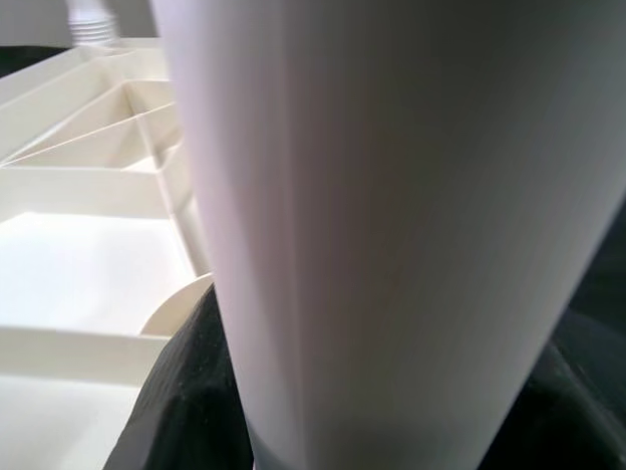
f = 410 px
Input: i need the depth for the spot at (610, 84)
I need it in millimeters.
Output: 42 millimeters.
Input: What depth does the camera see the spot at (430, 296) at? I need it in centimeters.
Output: 5.4 centimeters.
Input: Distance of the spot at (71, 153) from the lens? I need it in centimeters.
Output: 30.0 centimeters.
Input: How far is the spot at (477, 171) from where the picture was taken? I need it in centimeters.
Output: 4.6 centimeters.
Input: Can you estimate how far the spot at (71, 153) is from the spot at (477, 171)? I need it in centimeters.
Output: 32.7 centimeters.
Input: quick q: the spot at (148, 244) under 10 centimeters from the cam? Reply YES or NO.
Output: NO.
